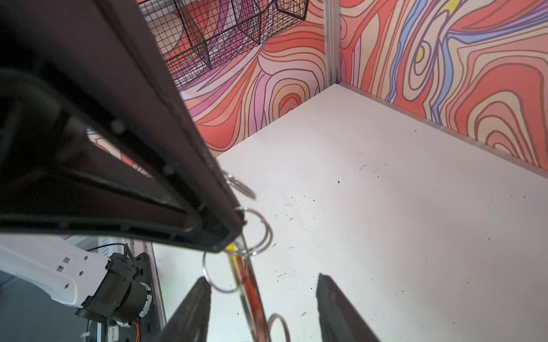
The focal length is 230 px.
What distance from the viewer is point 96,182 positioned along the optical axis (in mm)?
71

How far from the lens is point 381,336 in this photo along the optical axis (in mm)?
349

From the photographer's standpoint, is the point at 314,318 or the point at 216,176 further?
the point at 314,318

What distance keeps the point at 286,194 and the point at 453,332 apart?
1.102ft

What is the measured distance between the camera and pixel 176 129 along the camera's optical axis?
2.32 inches

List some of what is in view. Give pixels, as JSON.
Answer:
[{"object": "edge-on keyring", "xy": [253, 294]}]

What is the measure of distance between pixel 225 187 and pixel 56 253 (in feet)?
1.137

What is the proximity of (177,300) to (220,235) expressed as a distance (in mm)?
450

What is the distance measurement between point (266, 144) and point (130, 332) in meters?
0.491

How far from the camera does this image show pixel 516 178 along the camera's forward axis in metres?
0.458

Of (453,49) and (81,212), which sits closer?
(81,212)

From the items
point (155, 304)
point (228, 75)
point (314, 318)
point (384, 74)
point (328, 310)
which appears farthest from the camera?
point (384, 74)

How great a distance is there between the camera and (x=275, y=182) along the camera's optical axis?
1.874 feet

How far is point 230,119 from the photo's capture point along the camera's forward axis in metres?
0.696

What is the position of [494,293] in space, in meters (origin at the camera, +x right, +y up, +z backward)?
(0.317, -0.165, -0.357)

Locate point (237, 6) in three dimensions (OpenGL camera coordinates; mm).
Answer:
(-89, 373, -525)

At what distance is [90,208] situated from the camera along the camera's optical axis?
6.5 centimetres

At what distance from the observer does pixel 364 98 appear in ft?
2.327
